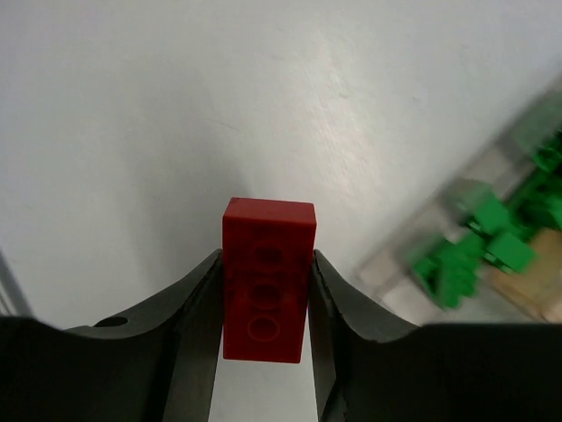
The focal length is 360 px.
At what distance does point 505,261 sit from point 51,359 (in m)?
0.277

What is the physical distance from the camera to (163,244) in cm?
27.7

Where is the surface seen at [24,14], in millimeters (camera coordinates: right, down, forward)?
(-181, -139, 252)

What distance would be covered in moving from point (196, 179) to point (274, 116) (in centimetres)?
7.5

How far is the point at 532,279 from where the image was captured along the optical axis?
23.8cm

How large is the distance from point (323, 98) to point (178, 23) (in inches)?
4.58

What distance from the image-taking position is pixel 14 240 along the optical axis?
277 millimetres

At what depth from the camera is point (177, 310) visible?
0.082 meters

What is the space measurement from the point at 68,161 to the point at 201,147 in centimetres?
10.2

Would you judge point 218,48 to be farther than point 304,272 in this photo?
Yes

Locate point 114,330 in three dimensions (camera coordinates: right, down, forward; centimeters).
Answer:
(-3.0, 2.2, 6.3)

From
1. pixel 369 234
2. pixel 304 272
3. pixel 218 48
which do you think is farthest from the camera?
pixel 369 234

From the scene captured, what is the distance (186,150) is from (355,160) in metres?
0.127

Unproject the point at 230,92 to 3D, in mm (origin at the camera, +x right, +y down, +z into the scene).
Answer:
(-37, -87, 260)

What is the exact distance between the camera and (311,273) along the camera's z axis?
0.397 feet

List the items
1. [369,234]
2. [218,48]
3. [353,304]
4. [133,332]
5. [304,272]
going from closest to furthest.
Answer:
[133,332] < [353,304] < [304,272] < [218,48] < [369,234]

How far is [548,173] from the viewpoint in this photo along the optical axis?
24.8cm

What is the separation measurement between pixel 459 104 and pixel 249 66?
157 mm

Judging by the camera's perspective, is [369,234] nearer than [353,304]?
No

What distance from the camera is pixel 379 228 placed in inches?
10.84

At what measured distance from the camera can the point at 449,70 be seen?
258mm

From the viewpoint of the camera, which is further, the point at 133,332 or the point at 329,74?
the point at 329,74

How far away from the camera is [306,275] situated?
0.126m
